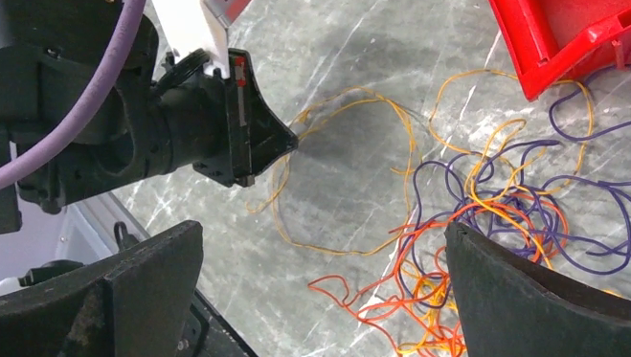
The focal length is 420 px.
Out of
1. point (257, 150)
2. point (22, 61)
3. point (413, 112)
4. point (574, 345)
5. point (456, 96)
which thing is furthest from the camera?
point (257, 150)

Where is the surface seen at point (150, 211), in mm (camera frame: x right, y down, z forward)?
(-216, 43, 557)

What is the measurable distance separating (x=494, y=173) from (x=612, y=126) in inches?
2.95

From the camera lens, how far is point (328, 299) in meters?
0.37

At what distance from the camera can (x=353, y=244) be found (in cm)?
35.5

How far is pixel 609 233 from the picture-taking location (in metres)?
0.24

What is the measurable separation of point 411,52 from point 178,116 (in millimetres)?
184

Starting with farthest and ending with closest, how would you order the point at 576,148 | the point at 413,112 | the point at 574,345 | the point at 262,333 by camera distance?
the point at 262,333 → the point at 413,112 → the point at 576,148 → the point at 574,345

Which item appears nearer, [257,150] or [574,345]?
[574,345]

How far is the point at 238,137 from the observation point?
301mm

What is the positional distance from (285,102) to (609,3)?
0.890ft

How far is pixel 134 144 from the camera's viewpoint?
0.25m

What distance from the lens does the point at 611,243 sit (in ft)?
0.78

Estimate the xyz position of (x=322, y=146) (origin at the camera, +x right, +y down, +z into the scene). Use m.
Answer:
(0.007, -0.029, 0.381)

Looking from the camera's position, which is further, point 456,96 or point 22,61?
point 456,96

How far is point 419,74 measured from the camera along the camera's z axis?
0.32m

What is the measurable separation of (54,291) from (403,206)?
0.27m

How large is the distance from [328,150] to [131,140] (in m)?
0.18

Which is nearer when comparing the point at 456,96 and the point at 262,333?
the point at 456,96

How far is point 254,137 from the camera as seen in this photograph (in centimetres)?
34.4

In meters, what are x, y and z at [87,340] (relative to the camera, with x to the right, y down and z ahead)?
(-0.045, 0.032, 0.083)

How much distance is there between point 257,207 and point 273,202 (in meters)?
0.02

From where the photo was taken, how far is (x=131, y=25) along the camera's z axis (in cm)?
18.2
